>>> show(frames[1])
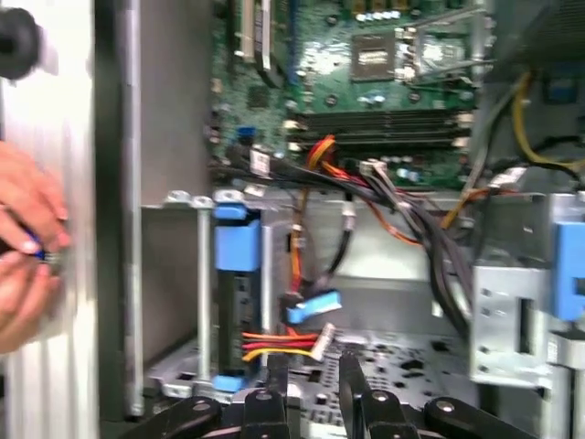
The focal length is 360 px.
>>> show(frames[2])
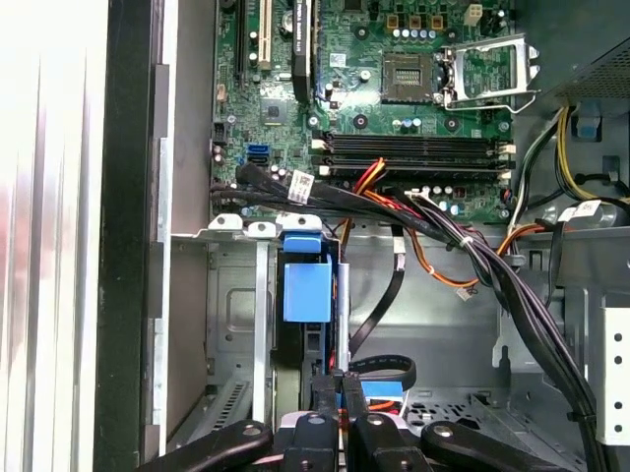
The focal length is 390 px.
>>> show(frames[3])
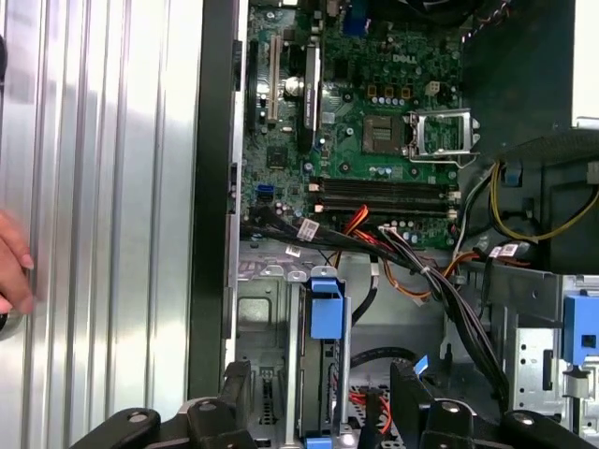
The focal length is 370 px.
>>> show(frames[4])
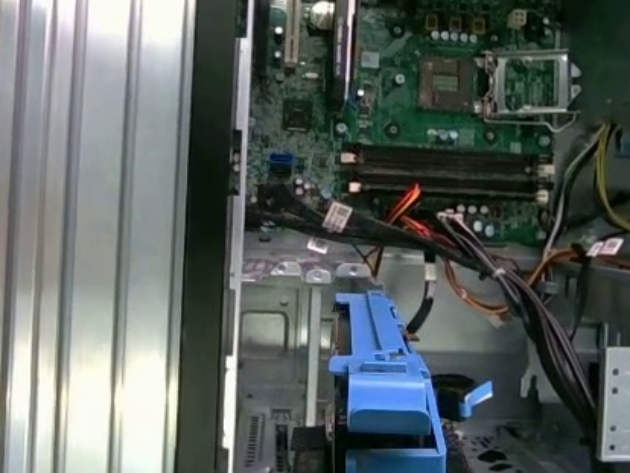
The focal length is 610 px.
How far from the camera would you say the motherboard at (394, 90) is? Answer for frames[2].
Roughly 31.7 cm.

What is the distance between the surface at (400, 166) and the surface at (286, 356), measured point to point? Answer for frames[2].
Roughly 18.8 cm.

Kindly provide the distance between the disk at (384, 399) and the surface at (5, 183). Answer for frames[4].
Roughly 40.5 cm.

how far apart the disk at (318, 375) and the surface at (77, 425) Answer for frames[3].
Roughly 29.1 cm.

